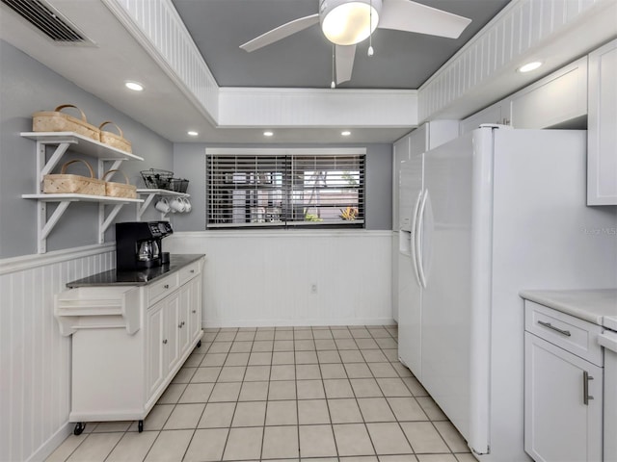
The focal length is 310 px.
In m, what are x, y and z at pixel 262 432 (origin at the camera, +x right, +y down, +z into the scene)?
(-0.28, 1.25, 1.93)

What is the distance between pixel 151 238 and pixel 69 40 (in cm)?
134

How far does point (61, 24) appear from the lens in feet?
4.63

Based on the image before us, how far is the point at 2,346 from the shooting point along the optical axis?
4.92ft

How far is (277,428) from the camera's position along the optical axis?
6.43 feet

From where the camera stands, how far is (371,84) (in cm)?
286

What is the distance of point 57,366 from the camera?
5.98ft

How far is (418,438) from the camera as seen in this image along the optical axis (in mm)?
1871

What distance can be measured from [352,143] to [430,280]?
219cm

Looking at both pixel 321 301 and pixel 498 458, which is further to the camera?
pixel 321 301

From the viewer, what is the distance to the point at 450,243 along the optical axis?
186cm

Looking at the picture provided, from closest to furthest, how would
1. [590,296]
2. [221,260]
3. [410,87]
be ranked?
[590,296], [410,87], [221,260]

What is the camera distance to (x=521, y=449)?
163cm

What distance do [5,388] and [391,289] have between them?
337cm

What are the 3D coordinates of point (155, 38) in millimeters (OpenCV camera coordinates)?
(-817, -1028, 1659)

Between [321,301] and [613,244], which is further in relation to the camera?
[321,301]

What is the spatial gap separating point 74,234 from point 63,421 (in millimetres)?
1133

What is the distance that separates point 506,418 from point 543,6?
2.13 meters

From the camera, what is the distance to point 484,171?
1613 mm

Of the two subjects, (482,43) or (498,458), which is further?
(482,43)

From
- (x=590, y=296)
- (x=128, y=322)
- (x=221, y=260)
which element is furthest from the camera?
(x=221, y=260)

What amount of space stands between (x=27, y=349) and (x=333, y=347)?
236 cm

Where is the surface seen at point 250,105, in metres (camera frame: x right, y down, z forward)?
(-0.56, -1.21, 2.97)
